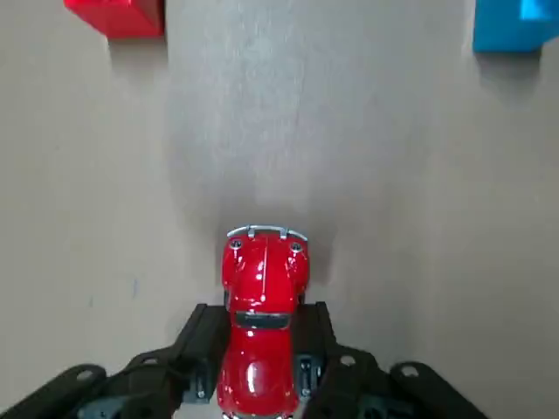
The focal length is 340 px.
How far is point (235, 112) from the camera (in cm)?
18.6
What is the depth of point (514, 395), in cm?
20.2
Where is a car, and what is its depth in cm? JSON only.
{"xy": [265, 274], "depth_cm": 14.3}
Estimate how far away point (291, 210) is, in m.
0.192
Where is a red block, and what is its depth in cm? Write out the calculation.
Pixel: (120, 19)
Endpoints: (83, 19), (162, 19)
Apparent size = 162 - 83 = 79 px
True size ~ 3.7 cm
Depth = focal length * true size / apparent size = 340 * 3.7 / 79 = 15.9 cm
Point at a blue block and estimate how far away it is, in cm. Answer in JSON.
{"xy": [509, 25], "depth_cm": 15.5}
